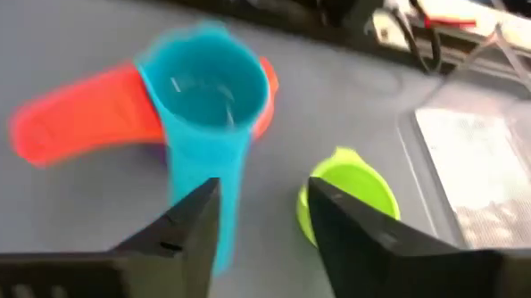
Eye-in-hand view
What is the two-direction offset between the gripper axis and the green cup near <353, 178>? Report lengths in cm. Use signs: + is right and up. (6.8, -4.0)
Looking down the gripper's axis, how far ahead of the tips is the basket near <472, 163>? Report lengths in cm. 15.3
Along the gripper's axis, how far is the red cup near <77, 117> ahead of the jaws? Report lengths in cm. 4.4
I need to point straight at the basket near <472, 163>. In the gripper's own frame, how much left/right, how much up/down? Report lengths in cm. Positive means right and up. (20.6, -5.6)
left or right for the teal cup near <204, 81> left
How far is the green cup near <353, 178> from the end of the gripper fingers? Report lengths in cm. 11.9
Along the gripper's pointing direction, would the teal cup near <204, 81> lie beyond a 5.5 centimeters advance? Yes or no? Yes
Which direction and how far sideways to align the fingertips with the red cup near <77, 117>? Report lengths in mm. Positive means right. -94
